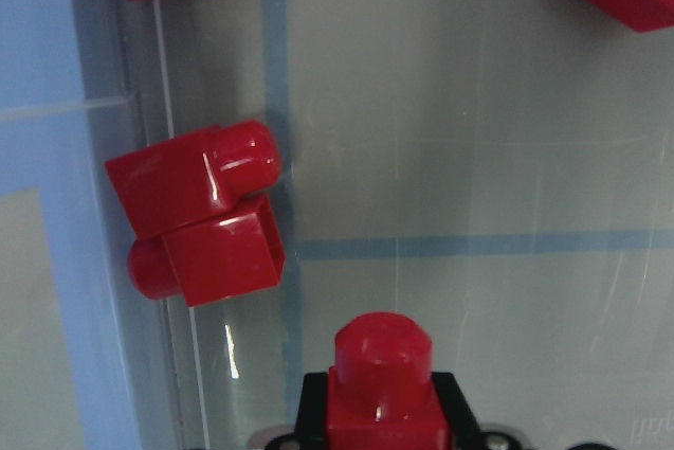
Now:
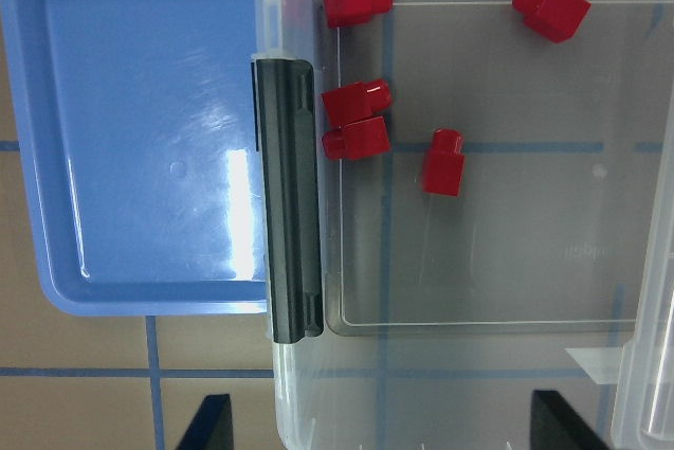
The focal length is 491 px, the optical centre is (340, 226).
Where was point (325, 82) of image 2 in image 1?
[139, 121]
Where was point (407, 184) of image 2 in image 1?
[333, 321]
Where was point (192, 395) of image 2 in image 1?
out of view
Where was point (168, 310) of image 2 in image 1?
out of view
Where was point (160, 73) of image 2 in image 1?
out of view
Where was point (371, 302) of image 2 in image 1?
out of view
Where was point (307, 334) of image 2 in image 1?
out of view
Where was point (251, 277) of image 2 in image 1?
out of view
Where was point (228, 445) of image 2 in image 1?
on the gripper
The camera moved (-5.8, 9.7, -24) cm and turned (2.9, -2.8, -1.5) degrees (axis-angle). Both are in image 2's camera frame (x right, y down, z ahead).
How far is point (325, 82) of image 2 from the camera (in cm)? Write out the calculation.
Same point in image 1: (139, 121)
Lens distortion: small
Without the rotation = (139, 121) rotated by (-2.9, 2.8, 1.5) degrees = (171, 144)
Parallax in x = 171 − 325 = -154 px
Pixels from centre = 171 − 340 = -169 px
Depth = (focal length × move right − pixels from centre × move ahead) / parallax = (491 × (-5.8) − (-169) × (-24)) / (-154) = (-2847.8 − 4056) / (-154) = -6903.8 / (-154) = 44.8 cm
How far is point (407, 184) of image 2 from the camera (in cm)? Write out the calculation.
Same point in image 1: (333, 321)
Lens distortion: small
Without the rotation = (333, 321) rotated by (-2.9, 2.8, 1.5) degrees = (354, 347)
Parallax in y = 347 − 184 = 163 px
Pixels from centre = 347 − 226 = 121 px
Depth = (focal length × move down − pixels from centre × move ahead) / parallax = (491 × 9.7 − 121 × (-24)) / 163 = (4762.7 − (-2904)) / 163 = 7666.7 / 163 = 47.0 cm
